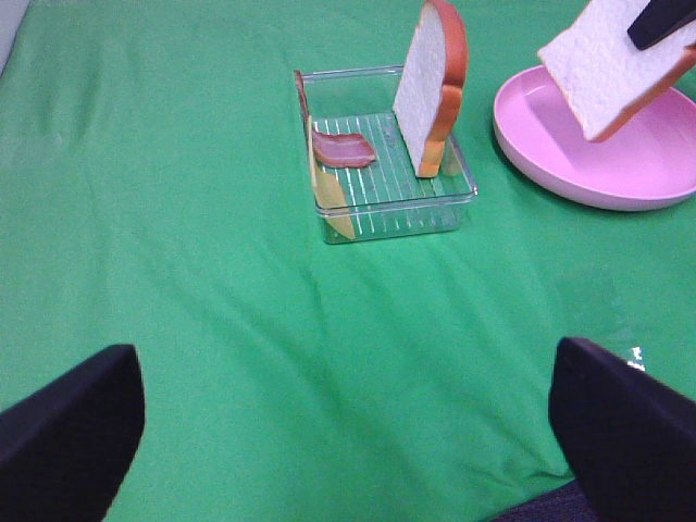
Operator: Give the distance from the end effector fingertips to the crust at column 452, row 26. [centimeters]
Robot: Approx. 38 centimeters.
